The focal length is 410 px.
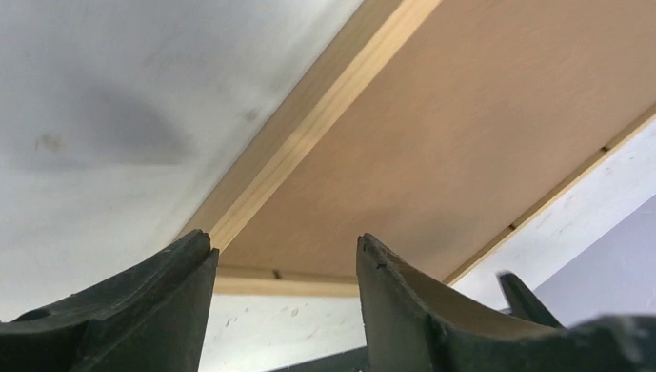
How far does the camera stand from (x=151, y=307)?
0.286ft

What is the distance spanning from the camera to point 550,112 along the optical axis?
0.952 feet

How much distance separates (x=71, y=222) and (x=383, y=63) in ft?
0.452

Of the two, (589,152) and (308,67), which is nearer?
(308,67)

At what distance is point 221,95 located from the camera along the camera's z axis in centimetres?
15.1

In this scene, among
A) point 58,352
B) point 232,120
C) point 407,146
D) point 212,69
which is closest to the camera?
point 58,352

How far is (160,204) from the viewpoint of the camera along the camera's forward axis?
17.3 cm

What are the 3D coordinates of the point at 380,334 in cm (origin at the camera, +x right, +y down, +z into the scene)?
(1.4, 3.9, 11.0)

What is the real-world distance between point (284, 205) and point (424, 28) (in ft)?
0.343

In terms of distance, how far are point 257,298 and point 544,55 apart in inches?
8.94

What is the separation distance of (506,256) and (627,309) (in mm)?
435

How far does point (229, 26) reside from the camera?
13.4cm

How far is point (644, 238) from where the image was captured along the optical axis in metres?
0.777

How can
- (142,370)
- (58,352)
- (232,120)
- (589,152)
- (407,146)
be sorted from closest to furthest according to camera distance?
(58,352) < (142,370) < (232,120) < (407,146) < (589,152)

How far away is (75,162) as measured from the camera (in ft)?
0.454

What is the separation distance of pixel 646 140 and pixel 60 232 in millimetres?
554

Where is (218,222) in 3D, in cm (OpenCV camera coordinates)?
(-4.9, 1.6, 18.0)

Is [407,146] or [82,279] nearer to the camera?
[82,279]

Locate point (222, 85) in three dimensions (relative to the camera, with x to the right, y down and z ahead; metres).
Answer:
(-0.039, -0.037, 0.148)

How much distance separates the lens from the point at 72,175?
14.1 cm

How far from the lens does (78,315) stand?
2.71 inches

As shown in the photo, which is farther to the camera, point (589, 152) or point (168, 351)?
point (589, 152)

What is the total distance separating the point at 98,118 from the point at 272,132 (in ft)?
0.216
